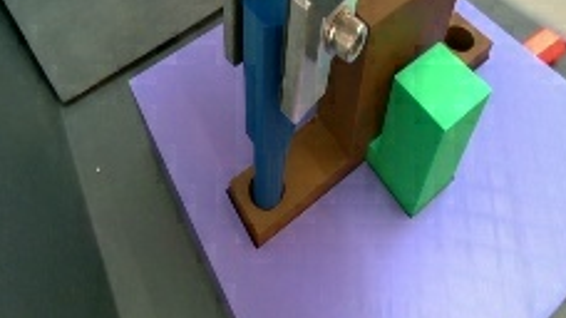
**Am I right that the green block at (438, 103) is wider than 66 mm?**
no

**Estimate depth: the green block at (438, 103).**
Somewhere near 6.7 in.

